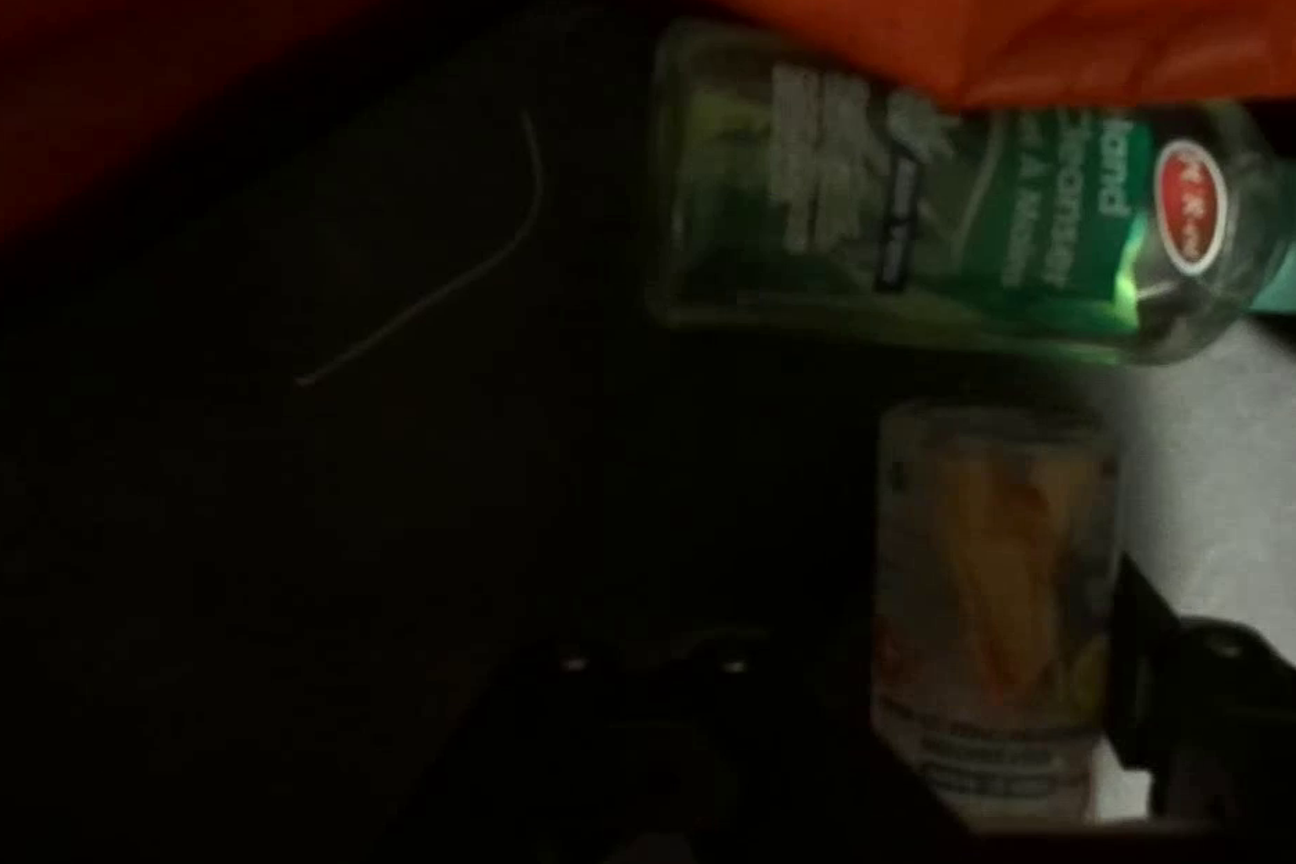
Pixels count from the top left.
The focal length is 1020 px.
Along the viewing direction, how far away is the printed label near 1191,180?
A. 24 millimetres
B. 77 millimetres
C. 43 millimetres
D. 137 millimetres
D
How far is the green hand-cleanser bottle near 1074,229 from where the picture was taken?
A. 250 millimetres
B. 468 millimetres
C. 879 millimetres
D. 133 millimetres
D
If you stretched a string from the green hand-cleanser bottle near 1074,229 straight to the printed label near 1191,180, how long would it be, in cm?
1.8 centimetres
